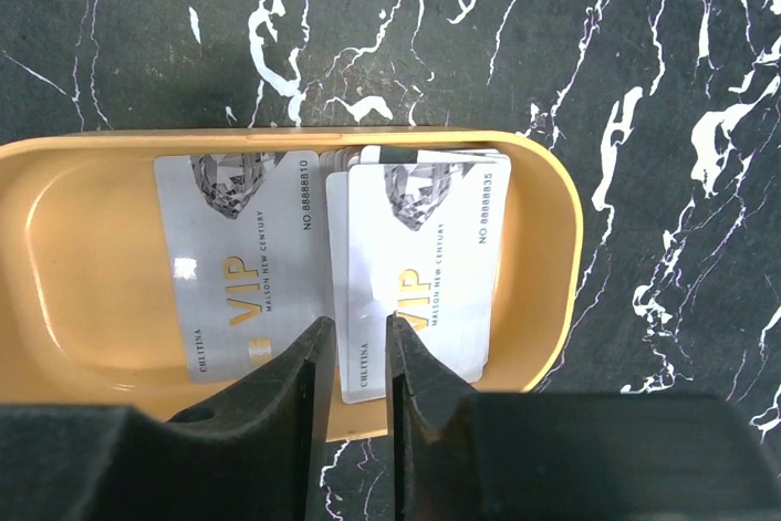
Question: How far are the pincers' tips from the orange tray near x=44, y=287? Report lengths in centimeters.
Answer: 10.5

